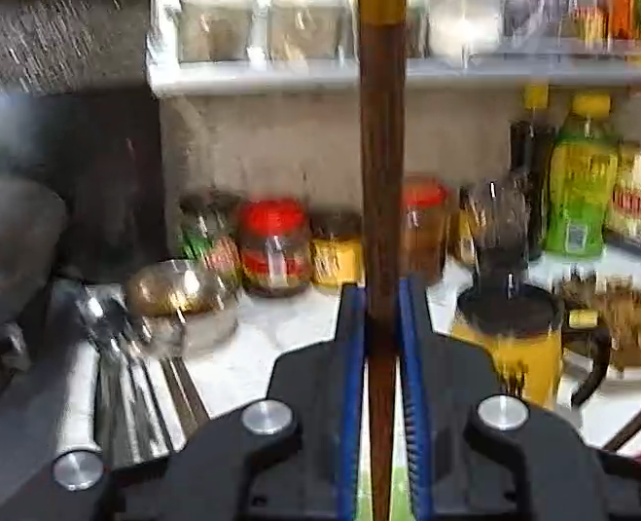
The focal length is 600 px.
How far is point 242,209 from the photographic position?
0.712 metres

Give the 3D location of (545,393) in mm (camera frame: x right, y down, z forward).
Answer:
(176, 112, 450)

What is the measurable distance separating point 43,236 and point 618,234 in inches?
29.83

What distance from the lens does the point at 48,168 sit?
0.666m

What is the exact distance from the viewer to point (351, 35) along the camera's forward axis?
0.596 meters

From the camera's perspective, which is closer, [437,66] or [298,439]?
[298,439]

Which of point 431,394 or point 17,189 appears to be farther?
point 17,189

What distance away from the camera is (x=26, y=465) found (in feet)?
1.465

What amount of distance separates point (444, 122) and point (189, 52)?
35.2 cm

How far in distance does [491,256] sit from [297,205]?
257 mm

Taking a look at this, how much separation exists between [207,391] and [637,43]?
0.655 m

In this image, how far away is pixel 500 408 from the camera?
80 millimetres

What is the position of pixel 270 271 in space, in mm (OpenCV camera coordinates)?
(-58, 13, 706)

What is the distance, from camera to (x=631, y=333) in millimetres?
585

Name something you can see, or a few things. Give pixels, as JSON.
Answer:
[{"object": "chopstick", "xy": [379, 122]}]

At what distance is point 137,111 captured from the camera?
2.169 ft

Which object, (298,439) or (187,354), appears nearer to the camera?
(298,439)

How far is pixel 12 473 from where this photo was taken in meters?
0.434
